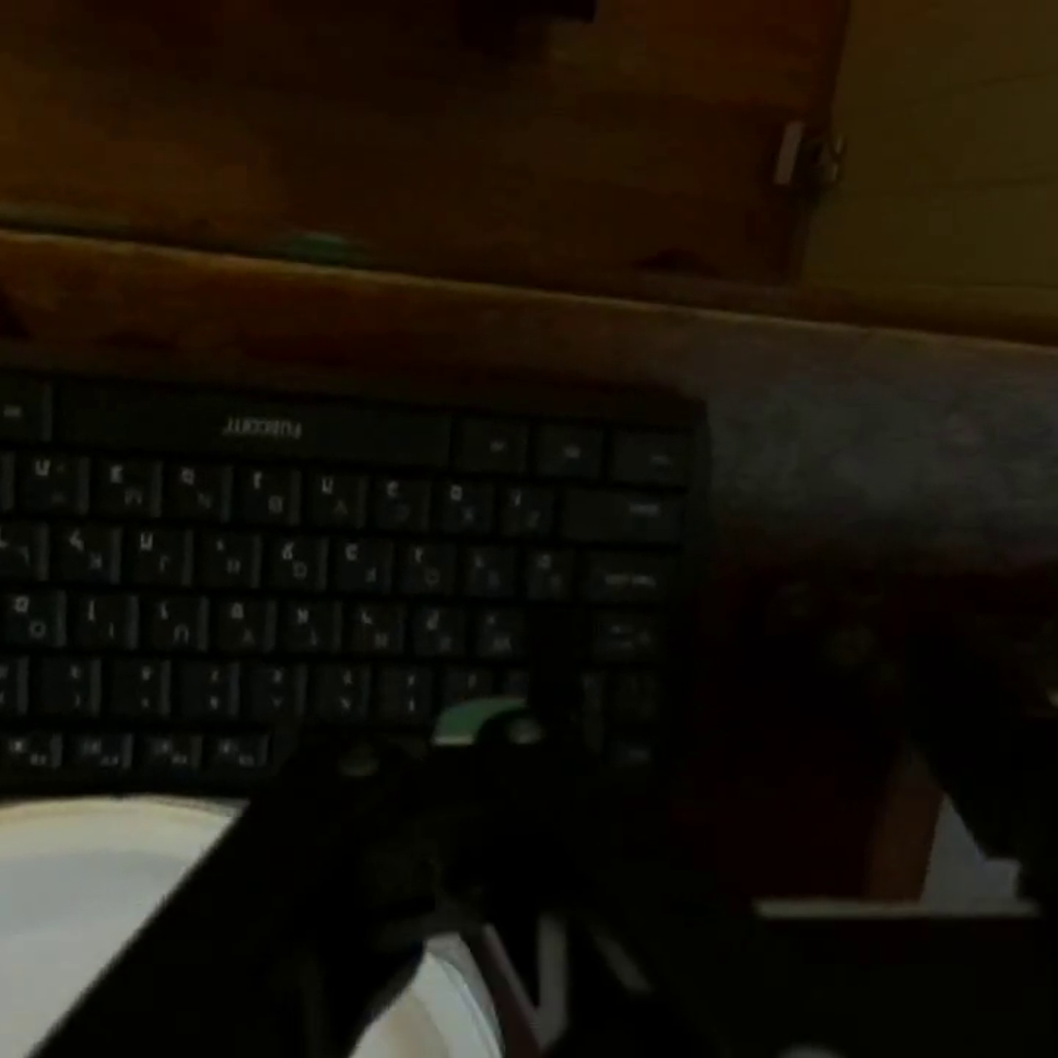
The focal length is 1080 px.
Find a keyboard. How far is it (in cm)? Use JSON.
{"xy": [19, 567], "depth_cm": 30.1}
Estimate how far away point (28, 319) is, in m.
0.310
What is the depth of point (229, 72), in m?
1.157
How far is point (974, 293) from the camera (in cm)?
103.6
